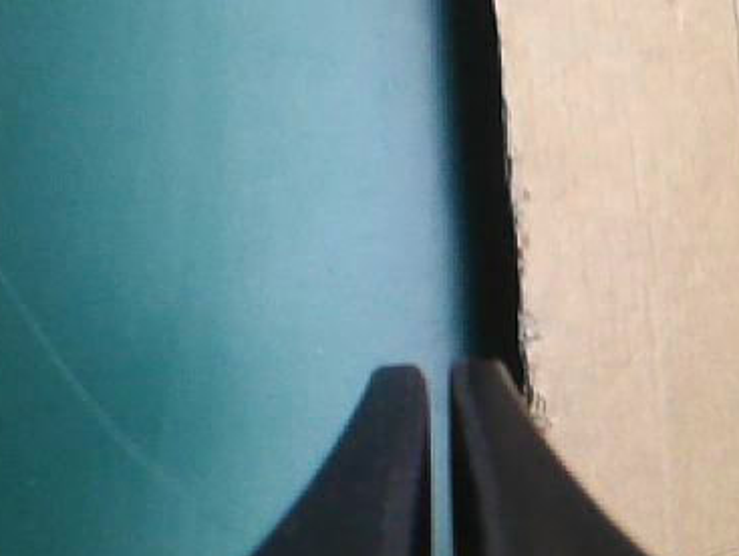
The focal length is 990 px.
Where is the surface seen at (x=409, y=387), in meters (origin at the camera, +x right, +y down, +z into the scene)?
(0.004, 0.012, 0.110)

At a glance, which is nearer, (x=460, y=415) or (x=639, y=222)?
(x=460, y=415)

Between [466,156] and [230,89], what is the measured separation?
0.072m

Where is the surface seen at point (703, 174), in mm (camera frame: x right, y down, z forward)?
(109, -34, 318)

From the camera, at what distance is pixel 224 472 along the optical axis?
10.88 inches

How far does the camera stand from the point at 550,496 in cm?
8.7

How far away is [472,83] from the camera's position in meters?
0.297

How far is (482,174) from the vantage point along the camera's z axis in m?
0.296

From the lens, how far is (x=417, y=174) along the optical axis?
0.957ft

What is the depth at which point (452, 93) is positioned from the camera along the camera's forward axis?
0.295 m

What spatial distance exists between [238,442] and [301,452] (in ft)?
0.056

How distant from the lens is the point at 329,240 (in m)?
0.285

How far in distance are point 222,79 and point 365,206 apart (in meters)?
0.054

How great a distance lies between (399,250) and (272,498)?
76 millimetres

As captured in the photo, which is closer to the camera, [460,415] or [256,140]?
[460,415]

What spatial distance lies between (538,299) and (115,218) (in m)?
0.121

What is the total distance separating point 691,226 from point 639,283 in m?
0.027

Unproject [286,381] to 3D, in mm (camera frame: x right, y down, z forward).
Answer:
(-22, 28, 280)

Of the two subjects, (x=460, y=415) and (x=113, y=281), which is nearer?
(x=460, y=415)

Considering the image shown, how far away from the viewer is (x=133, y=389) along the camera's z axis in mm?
271

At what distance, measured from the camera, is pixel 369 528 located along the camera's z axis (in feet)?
0.275
